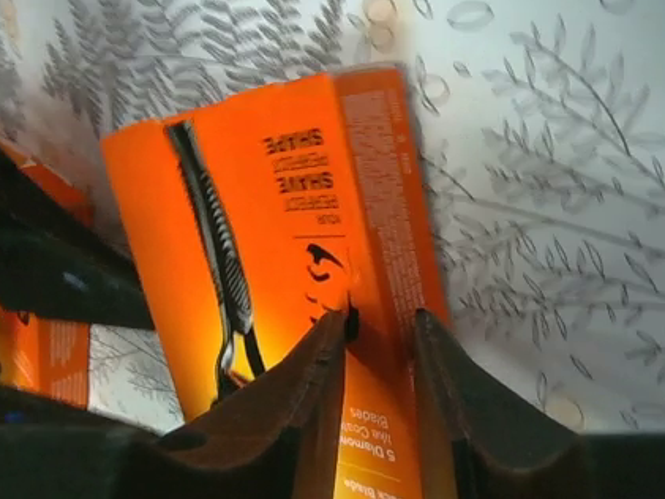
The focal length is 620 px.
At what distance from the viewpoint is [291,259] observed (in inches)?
6.23

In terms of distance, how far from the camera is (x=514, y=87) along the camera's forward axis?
0.443ft

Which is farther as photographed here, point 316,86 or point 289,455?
point 316,86

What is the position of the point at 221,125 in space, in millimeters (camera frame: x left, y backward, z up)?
(28, -160, 31)

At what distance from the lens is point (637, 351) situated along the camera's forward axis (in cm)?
13.4

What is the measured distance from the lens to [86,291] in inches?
8.31

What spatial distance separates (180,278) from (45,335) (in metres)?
0.12

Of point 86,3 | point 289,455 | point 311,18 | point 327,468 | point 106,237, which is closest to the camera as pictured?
point 289,455

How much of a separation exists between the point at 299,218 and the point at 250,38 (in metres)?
0.06

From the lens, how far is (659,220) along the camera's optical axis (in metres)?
0.12

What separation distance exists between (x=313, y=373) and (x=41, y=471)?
0.07 meters

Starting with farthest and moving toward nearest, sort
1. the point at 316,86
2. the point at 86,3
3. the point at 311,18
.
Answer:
1. the point at 86,3
2. the point at 311,18
3. the point at 316,86

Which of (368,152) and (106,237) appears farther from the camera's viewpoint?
(106,237)

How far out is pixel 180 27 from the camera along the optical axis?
19.8cm

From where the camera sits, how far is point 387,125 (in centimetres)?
14.5

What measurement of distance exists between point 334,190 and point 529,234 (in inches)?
1.85

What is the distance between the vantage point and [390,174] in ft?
0.48

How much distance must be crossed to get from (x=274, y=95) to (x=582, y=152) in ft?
0.23

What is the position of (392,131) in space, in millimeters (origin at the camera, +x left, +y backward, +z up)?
(-14, -146, 28)

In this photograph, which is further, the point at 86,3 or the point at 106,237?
the point at 106,237

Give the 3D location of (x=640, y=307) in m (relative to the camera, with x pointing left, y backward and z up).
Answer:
(-0.068, -0.131, -0.013)

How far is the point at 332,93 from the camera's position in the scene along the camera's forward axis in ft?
0.44

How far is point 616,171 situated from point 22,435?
121 mm
